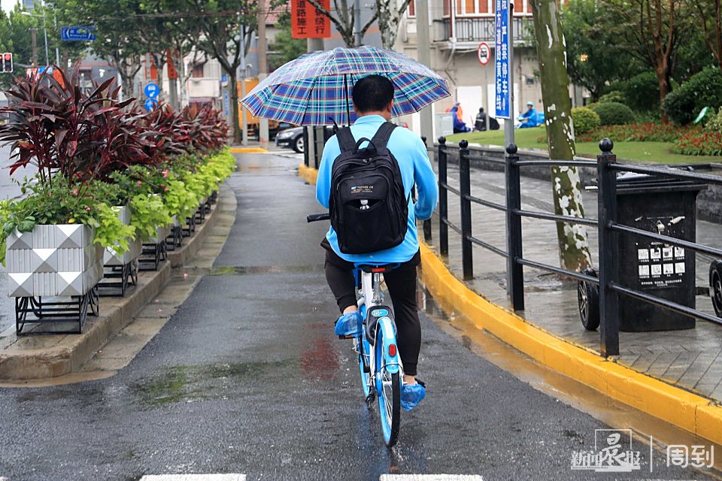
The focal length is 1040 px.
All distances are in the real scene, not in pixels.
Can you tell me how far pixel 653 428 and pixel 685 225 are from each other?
6.65 ft

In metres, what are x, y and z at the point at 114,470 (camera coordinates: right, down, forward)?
(-1.16, 1.09, 4.90)

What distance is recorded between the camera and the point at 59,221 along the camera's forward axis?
24.4ft

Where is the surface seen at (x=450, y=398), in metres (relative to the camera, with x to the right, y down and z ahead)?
(0.53, 0.94, 6.13)

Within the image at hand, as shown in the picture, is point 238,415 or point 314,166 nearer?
point 238,415

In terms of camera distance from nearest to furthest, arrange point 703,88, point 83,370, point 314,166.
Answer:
point 83,370 → point 703,88 → point 314,166

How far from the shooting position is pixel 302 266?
477 inches

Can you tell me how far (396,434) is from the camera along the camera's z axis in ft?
16.3

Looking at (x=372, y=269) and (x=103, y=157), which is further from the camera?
(x=103, y=157)

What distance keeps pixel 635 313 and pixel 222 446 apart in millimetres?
3270

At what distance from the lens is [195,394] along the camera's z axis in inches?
250

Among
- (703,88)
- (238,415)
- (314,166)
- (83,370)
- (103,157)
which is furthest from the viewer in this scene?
(314,166)

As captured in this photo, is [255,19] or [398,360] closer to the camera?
[398,360]

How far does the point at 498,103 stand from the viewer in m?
11.0

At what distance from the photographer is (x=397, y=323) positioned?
5.46m

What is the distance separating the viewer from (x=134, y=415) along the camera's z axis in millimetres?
5891

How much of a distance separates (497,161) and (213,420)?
12.9ft

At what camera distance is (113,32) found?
53.8 m

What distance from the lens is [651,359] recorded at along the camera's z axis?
645 centimetres

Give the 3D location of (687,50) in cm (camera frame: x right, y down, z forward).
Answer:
(829, -483, 2638)

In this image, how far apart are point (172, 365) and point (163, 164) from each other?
15.8ft

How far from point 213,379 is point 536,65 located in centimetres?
4584

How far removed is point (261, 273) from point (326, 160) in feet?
21.2
